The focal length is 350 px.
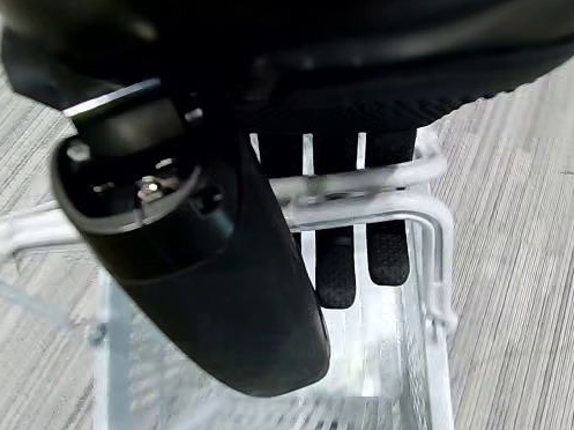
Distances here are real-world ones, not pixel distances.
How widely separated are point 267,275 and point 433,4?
0.172 ft

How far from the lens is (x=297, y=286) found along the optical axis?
0.078 metres

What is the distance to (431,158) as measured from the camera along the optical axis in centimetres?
10.7

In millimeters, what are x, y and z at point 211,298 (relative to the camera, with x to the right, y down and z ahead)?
(-14, 16, 67)

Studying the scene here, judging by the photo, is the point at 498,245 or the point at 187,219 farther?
the point at 498,245

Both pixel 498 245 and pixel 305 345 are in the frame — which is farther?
pixel 498 245

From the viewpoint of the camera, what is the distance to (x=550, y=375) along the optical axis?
1.786 feet

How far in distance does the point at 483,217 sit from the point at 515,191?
3.83 inches

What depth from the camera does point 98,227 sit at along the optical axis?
0.058 m

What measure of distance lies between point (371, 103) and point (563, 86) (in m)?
1.001

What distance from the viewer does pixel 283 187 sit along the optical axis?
102 mm

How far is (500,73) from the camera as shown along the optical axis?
0.062 meters

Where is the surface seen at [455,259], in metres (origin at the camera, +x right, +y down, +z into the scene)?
(0.321, 0.084, 0.643)

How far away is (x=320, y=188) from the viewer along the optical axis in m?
0.102

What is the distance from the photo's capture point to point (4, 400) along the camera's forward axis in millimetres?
619

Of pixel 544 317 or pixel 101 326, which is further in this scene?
pixel 544 317
